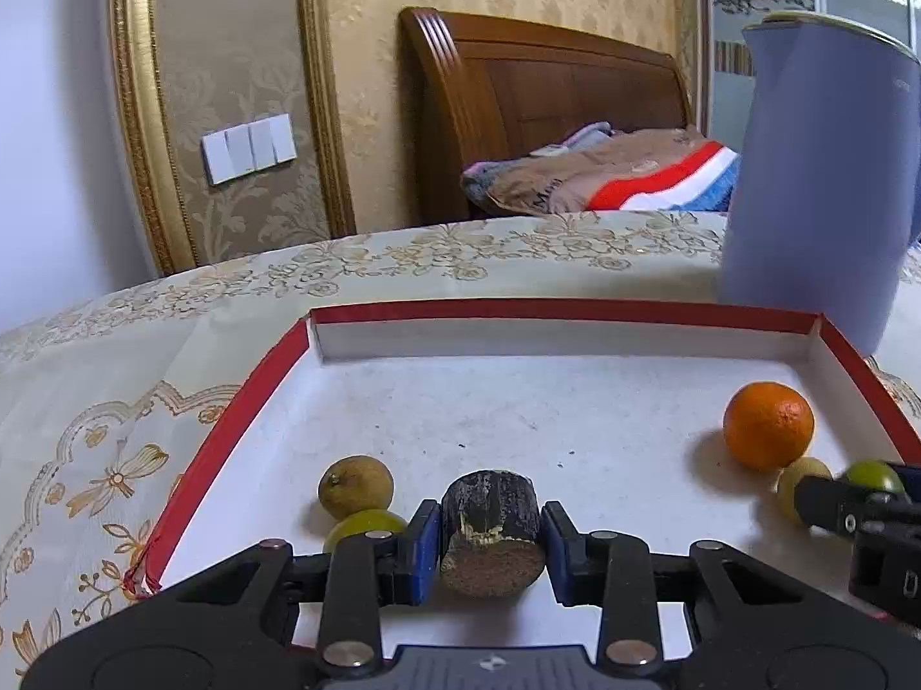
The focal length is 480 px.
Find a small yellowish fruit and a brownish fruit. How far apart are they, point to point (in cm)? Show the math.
Small yellowish fruit: at (808, 466), depth ~ 16.8 cm
Brownish fruit: at (357, 483), depth ~ 18.0 cm
Gap across the image ~ 18.4 cm
Depth gap = 18.0 - 16.8 = 1.2 cm
Total distance = sqrt(gap across the image**2 + depth gap**2) = sqrt(18.4**2 + 1.2**2) = 18.4 cm
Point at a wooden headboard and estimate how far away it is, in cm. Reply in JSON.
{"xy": [507, 88], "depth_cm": 107.4}
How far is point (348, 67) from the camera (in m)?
0.806
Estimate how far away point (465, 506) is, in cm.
14.2
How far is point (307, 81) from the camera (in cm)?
71.9
